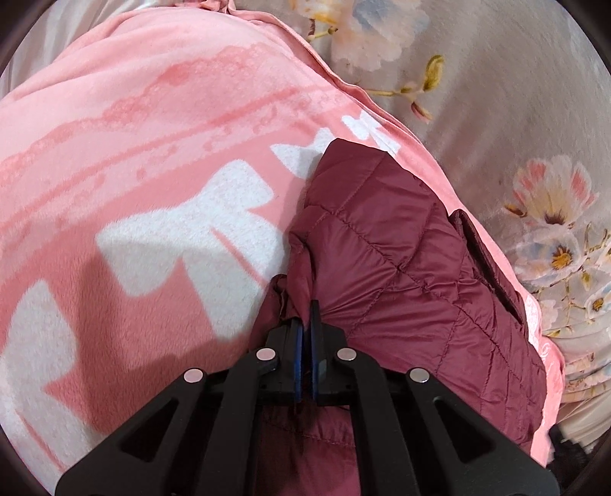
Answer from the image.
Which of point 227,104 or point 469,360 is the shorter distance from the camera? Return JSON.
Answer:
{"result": "point 469,360"}
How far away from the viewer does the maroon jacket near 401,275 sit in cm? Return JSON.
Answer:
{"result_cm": 13.6}
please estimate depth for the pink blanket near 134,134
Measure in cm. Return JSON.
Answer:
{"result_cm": 12.4}
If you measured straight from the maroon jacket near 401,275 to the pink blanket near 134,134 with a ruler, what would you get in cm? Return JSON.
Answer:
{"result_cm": 21.2}
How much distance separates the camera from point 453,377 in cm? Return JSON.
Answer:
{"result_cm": 12.3}
